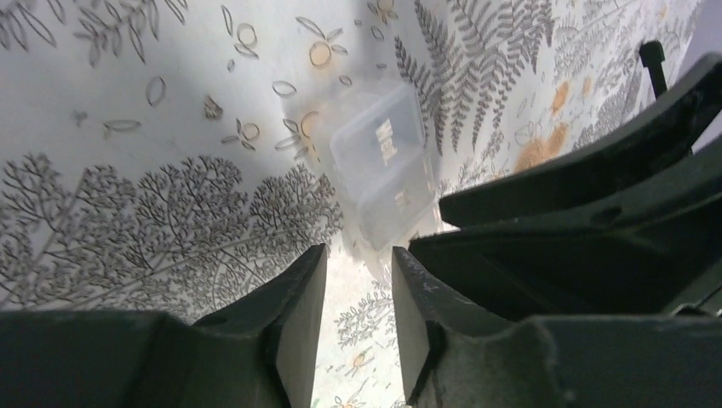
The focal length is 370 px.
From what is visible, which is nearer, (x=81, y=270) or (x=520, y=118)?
(x=81, y=270)

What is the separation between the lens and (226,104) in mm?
110

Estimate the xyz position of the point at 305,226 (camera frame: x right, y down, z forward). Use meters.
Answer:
(-0.023, 0.008, 0.149)

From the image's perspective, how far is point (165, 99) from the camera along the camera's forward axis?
0.099 meters

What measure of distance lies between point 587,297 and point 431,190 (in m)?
0.084

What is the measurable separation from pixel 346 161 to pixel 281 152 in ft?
0.080

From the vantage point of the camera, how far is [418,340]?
79 millimetres

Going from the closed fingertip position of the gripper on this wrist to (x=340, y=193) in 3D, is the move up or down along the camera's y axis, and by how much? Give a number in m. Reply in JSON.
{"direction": "up", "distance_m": 0.025}

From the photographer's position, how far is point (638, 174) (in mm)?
143

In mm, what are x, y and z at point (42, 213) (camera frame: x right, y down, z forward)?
(-80, 1, 90)

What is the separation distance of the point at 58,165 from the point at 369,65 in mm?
102

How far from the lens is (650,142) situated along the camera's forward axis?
13.6cm

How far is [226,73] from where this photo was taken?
0.107 meters

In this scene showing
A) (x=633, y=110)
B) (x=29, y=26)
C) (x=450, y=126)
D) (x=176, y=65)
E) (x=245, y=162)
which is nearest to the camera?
(x=29, y=26)

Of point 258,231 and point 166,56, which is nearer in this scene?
point 166,56

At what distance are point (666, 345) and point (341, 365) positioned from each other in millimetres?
193

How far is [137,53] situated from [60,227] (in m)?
0.049

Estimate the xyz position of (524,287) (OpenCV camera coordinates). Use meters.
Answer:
(0.058, 0.029, 0.131)

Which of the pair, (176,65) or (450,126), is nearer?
(176,65)

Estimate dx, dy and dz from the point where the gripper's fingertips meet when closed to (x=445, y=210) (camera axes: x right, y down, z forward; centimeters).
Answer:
(4.5, -1.7, 4.1)

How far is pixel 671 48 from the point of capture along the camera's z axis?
40.4cm

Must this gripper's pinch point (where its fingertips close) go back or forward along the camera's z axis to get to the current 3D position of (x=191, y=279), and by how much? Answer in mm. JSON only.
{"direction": "back", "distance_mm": 25}

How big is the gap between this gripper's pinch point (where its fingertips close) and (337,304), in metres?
0.046

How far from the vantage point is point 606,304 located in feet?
0.392

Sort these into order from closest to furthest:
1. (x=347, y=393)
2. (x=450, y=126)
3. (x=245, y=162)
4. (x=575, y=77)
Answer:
(x=245, y=162)
(x=450, y=126)
(x=347, y=393)
(x=575, y=77)

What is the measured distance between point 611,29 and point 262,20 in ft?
0.952

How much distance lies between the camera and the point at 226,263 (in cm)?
13.1
